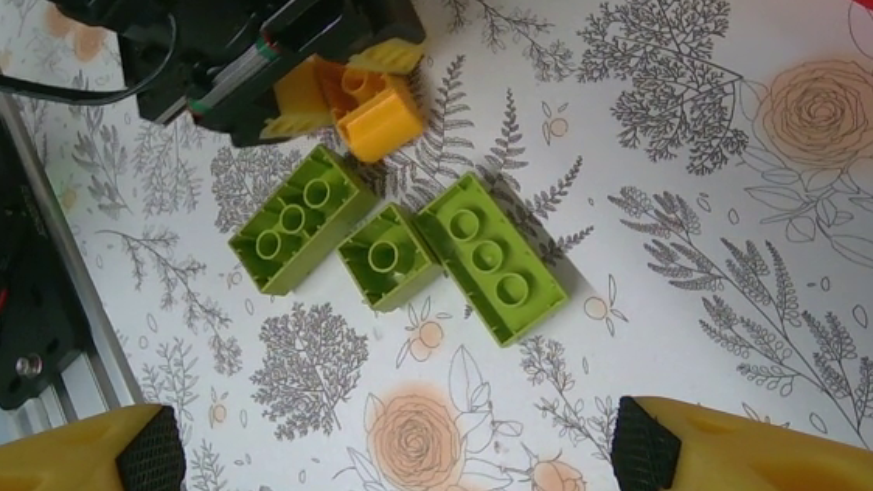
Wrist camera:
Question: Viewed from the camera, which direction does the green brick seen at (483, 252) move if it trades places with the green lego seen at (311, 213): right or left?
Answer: left

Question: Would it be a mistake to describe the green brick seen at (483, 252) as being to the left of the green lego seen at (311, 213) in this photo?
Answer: yes

